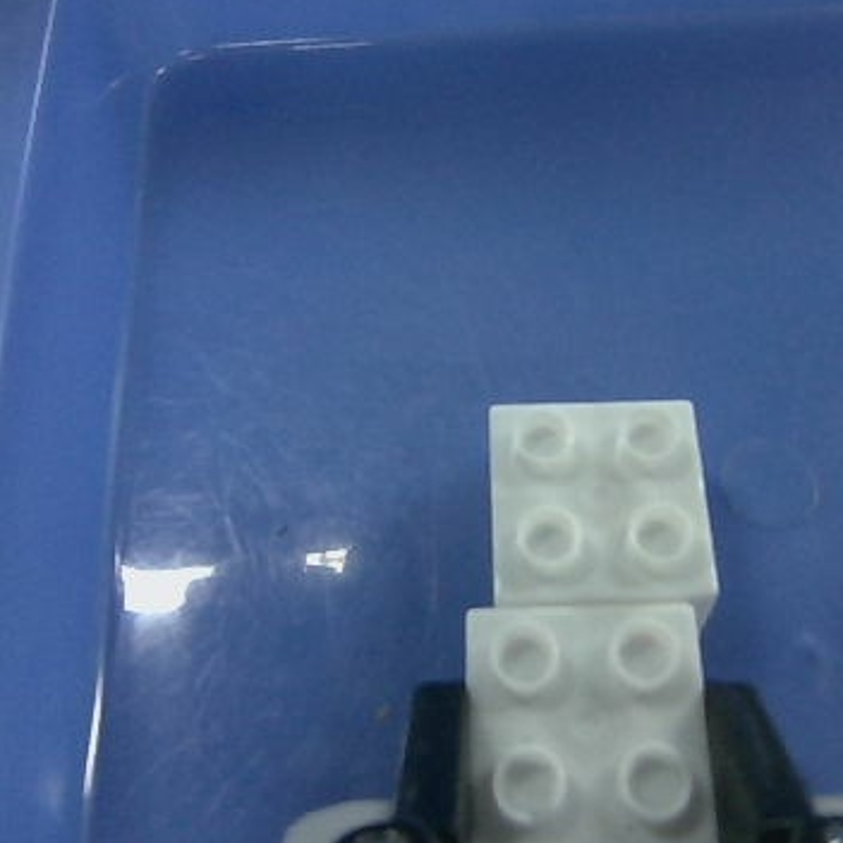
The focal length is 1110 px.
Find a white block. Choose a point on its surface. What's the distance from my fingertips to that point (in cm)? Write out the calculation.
Where the fingertips would meet: pixel (585, 753), depth ≈ 16.0 cm
White block: pixel (602, 520), depth ≈ 16.4 cm
Ahead = object depth − fingertip depth = 16.4 − 16.0 = 0.4 cm
Right of the fingertips ≈ 0.3 cm
Down from the fingertips ≈ -3.3 cm
Total distance = √(ahead² + right² + down²) = √(0.4² + 0.3² + (-3.3)²) = 3.3 cm
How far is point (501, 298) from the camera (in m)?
0.210
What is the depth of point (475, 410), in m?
0.197
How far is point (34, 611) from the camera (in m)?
0.166
